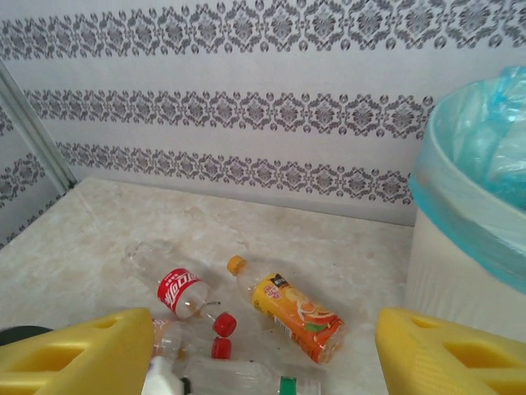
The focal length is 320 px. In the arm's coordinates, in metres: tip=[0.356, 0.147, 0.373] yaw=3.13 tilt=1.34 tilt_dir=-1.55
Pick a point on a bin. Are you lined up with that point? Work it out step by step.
Bin: at (460, 248)
Spot straight below the gripper: below the picture
Offset right in the picture ~ 0.137 m
Offset up in the picture ~ 0.116 m
Picture right, in the arm's axes = (cos(yaw), sin(yaw)) = (cos(3.13), sin(3.13)) = (-1.000, 0.012)
Picture up, in the arm's axes = (-sin(yaw), cos(yaw)) = (-0.012, -1.000)
Move = offset right * picture right + offset up * picture up = 0.137 * (-1.000, 0.012) + 0.116 * (-0.012, -1.000) = (-0.138, -0.114) m
Target = tip + move = (0.356, 0.147) + (-0.138, -0.114) = (0.218, 0.033) m
Length of the move = sqrt((-0.138)**2 + (-0.114)**2) = 0.179 m
Lined up (within 0.02 m)? 0.179 >= 0.02, so no
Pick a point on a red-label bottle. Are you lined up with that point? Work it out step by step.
Red-label bottle: at (177, 288)
Spot straight below the gripper: below the picture
Offset right in the picture ~ -0.167 m
Offset up in the picture ~ 0.238 m
Picture right, in the arm's axes = (cos(yaw), sin(yaw)) = (cos(3.13), sin(3.13)) = (-1.000, 0.012)
Picture up, in the arm's axes = (-sin(yaw), cos(yaw)) = (-0.012, -1.000)
Move = offset right * picture right + offset up * picture up = -0.167 * (-1.000, 0.012) + 0.238 * (-0.012, -1.000) = (0.164, -0.240) m
Target = tip + move = (0.356, 0.147) + (0.164, -0.240) = (0.520, -0.093) m
Length of the move = sqrt(0.164**2 + (-0.240)**2) = 0.291 m
Lined up (within 0.02 m)? 0.291 >= 0.02, so no
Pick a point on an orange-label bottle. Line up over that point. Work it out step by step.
Orange-label bottle: at (292, 313)
Spot straight below the gripper: below the picture
Offset right in the picture ~ -0.001 m
Offset up in the picture ~ 0.187 m
Picture right, in the arm's axes = (cos(yaw), sin(yaw)) = (cos(3.13), sin(3.13)) = (-1.000, 0.012)
Picture up, in the arm's axes = (-sin(yaw), cos(yaw)) = (-0.012, -1.000)
Move = offset right * picture right + offset up * picture up = -0.001 * (-1.000, 0.012) + 0.187 * (-0.012, -1.000) = (-0.001, -0.187) m
Target = tip + move = (0.356, 0.147) + (-0.001, -0.187) = (0.355, -0.040) m
Length of the move = sqrt((-0.001)**2 + (-0.187)**2) = 0.187 m
Lined up before the move (within 0.02 m)? 0.187 >= 0.02, so no
